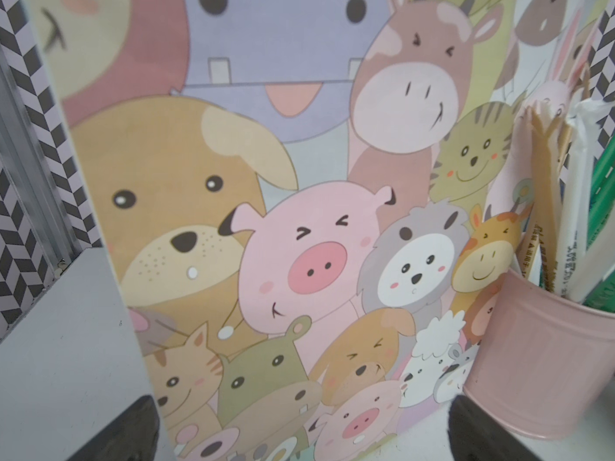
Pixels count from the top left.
[INFO] gripper tip distance to the pink bucket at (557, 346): 18.6 cm
